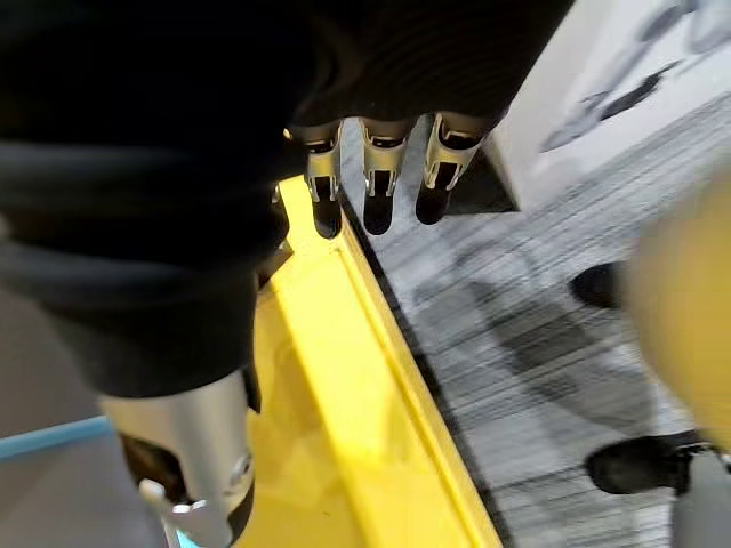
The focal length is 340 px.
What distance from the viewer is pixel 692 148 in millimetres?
442

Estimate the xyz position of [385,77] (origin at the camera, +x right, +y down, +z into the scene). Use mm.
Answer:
(5, -38, 63)

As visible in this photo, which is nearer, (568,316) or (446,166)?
(446,166)

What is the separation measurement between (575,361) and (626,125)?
316mm

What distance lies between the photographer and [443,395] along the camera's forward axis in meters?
0.60

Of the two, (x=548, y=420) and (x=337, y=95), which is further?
(x=548, y=420)

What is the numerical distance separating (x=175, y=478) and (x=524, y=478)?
2.001ft

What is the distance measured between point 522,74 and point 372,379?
40.8cm

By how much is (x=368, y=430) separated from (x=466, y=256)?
12.74 inches

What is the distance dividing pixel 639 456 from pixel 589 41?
0.51 metres

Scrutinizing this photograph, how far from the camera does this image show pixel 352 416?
0.45 m

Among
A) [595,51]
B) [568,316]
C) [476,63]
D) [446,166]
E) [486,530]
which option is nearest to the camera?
[476,63]

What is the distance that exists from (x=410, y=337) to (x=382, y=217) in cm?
47.2

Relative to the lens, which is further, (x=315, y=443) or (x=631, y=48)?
(x=315, y=443)

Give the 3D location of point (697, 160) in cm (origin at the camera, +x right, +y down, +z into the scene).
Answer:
(44.6, -16.7, 44.3)

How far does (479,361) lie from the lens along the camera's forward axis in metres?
0.57

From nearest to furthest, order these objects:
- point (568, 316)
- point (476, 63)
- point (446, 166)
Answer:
1. point (476, 63)
2. point (446, 166)
3. point (568, 316)

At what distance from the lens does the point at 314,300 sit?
1.590 feet

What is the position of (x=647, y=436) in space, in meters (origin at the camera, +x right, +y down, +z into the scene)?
(0.394, 0.203, 0.463)

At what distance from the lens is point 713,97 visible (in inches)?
15.80

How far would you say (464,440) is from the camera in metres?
0.58

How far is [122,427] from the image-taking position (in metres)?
0.06

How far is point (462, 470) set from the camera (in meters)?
0.42
